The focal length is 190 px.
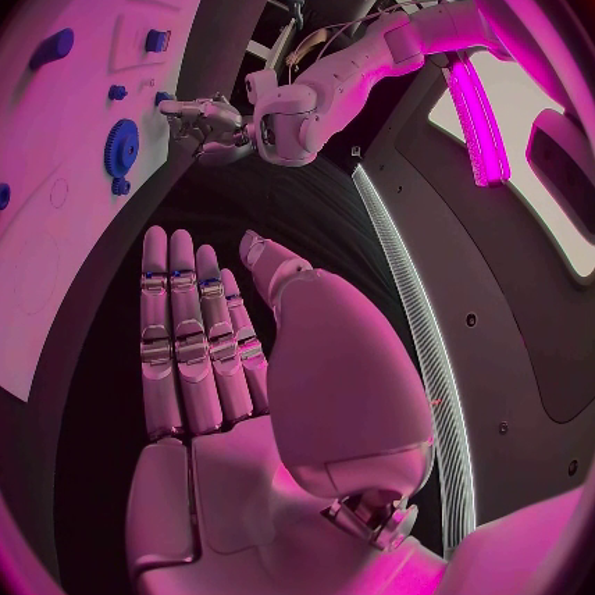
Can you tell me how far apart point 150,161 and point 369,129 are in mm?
3113

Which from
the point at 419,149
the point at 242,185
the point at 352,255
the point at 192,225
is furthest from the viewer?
the point at 419,149

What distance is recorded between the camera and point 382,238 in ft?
5.99

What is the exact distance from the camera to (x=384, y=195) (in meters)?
2.00

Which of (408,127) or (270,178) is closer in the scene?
(270,178)

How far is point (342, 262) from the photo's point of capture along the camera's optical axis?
3.689 feet

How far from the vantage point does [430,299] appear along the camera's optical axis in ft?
4.18

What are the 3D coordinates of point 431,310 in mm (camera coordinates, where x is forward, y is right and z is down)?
(1242, 1039, 75)

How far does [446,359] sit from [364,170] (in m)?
2.35

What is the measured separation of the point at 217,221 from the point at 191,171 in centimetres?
30.4

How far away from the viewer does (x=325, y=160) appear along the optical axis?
2.29 m

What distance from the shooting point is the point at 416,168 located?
5.321 feet

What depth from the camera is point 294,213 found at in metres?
1.07

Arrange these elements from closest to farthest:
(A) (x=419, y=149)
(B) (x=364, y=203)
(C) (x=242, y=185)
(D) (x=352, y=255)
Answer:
(C) (x=242, y=185), (D) (x=352, y=255), (A) (x=419, y=149), (B) (x=364, y=203)

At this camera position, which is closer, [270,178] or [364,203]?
[270,178]

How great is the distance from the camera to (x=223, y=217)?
2.383 feet

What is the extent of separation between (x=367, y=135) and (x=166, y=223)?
3012 millimetres

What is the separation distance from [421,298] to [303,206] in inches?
42.40

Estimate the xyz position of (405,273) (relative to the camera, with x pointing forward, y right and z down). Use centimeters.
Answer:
(150.3, 95.2, -17.5)

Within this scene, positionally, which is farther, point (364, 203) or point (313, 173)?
point (364, 203)

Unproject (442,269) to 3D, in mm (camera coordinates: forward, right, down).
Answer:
(1233, 1155, -187)

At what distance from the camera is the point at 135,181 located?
0.679 feet

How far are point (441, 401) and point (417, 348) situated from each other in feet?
1.18
